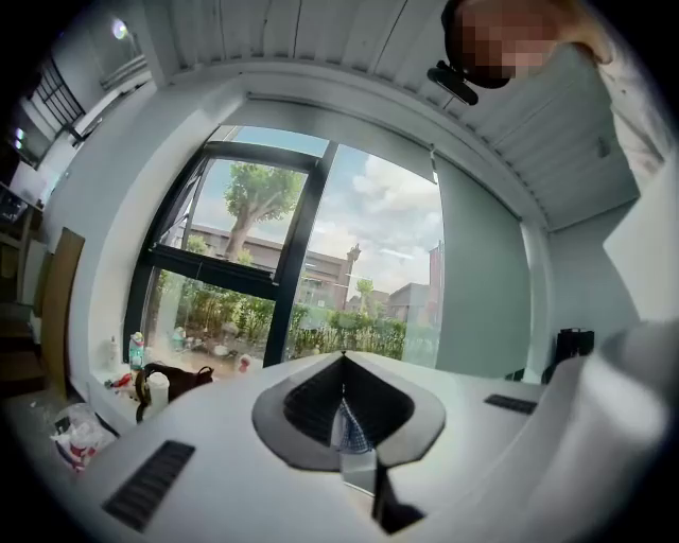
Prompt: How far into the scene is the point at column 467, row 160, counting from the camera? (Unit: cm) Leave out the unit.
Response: 116.6

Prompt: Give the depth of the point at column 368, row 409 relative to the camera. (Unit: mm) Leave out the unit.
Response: 74

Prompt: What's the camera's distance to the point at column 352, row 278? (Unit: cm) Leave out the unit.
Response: 82.7

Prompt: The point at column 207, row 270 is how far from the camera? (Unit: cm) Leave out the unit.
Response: 65.6

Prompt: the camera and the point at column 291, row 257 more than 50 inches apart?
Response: no

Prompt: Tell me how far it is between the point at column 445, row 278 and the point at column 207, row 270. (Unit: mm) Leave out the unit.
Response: 1314

